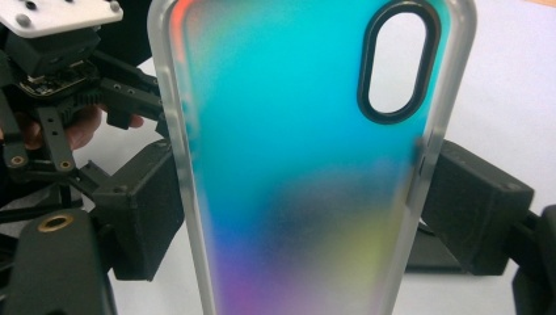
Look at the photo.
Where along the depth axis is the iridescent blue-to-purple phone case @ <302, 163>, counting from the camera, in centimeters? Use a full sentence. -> The distance between the camera and the iridescent blue-to-purple phone case @ <302, 163> comes out to 8.9cm.
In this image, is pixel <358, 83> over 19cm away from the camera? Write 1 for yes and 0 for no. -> 0
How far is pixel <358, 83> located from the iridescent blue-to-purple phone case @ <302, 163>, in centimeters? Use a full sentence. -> The Euclidean distance from pixel <358, 83> to the iridescent blue-to-purple phone case @ <302, 163> measures 2.9cm.
